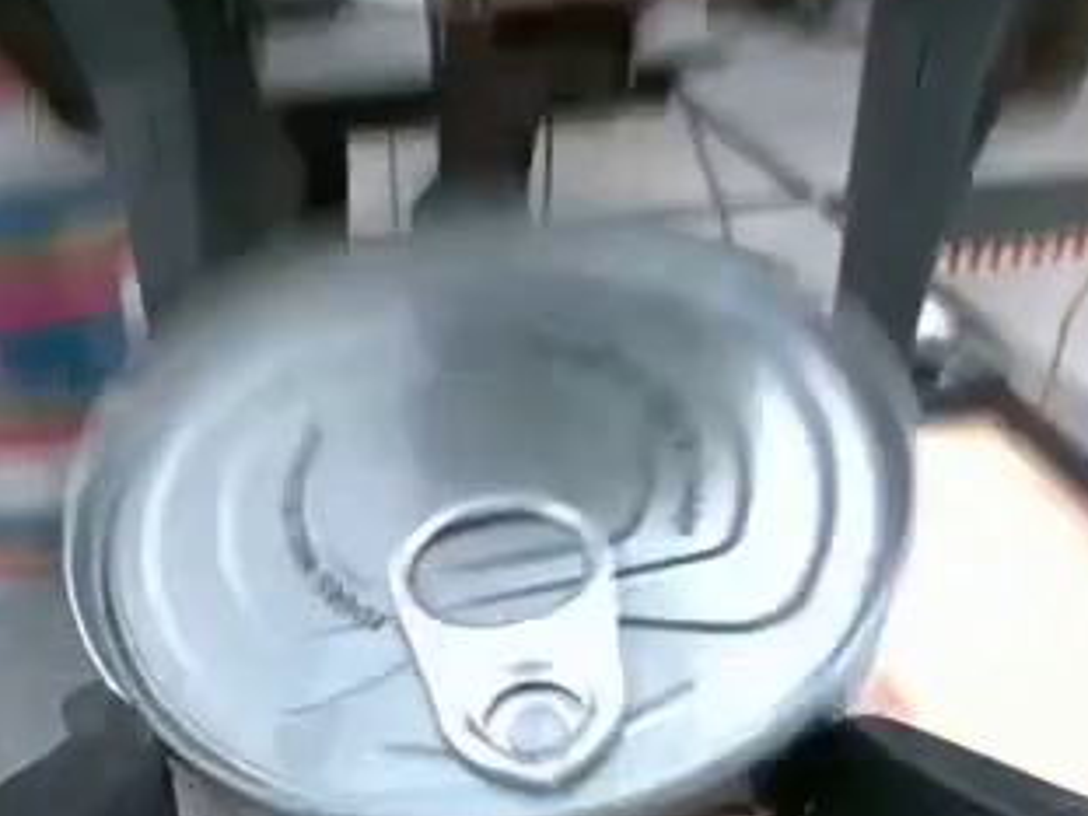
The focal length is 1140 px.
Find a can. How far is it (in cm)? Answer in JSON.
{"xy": [491, 509], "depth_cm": 10.6}
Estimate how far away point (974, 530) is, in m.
0.656
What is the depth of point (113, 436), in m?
0.112
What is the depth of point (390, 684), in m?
0.101
